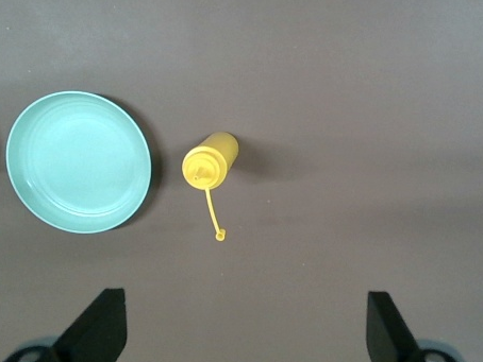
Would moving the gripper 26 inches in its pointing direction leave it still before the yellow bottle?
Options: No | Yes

No

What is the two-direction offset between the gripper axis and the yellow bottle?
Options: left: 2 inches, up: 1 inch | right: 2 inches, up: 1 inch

left: 2 inches, up: 1 inch

